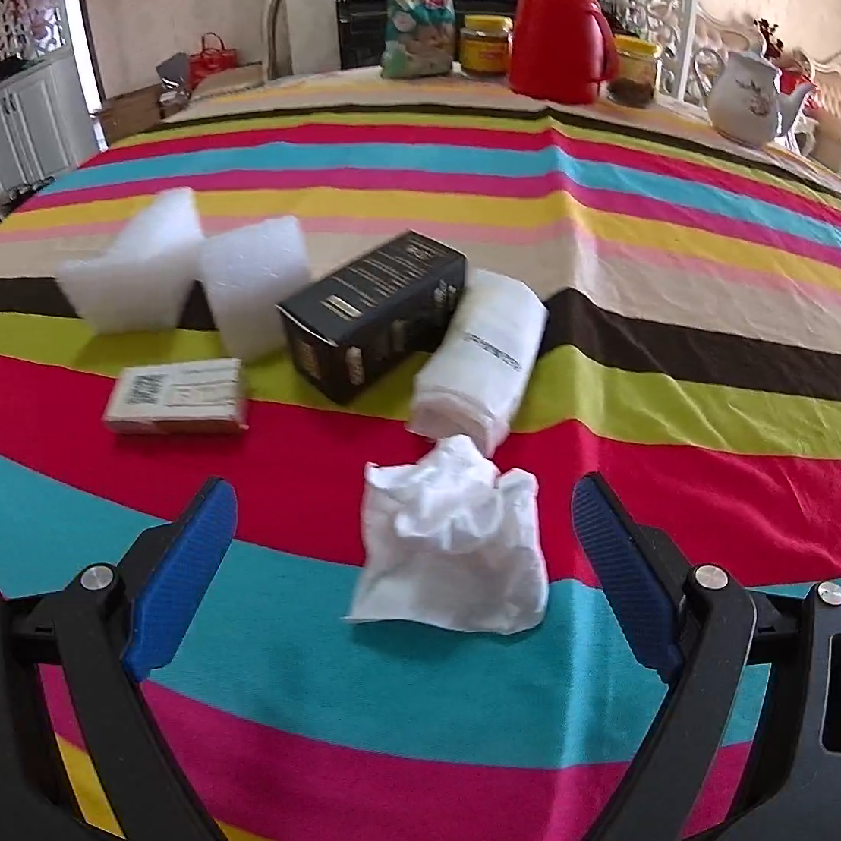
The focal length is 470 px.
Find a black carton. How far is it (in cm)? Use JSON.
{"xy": [373, 321], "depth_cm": 18.8}
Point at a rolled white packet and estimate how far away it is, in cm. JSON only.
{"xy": [483, 359], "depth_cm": 18.4}
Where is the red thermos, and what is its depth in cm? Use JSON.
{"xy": [562, 33], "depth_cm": 49.2}
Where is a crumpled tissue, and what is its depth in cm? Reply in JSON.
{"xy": [456, 541], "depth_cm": 12.5}
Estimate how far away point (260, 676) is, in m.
0.122
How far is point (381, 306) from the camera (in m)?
0.192
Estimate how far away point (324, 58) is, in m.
2.170
